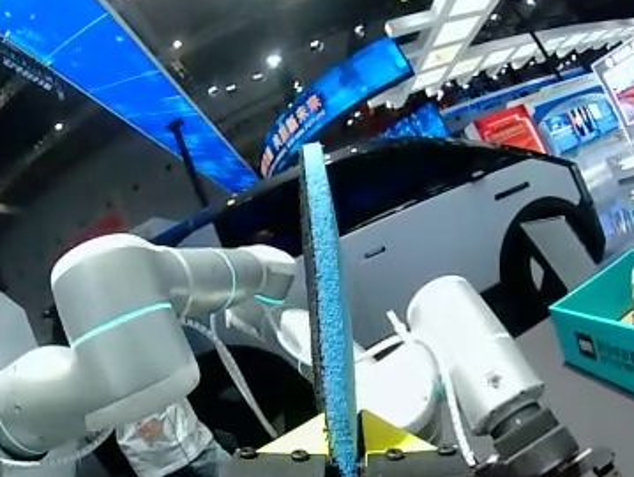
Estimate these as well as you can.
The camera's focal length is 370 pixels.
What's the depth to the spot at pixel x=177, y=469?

It's 1.20 meters away.

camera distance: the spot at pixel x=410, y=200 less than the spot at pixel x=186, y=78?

yes

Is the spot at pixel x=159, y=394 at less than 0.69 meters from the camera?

yes

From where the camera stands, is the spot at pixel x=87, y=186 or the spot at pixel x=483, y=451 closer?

Looks like the spot at pixel x=483, y=451.

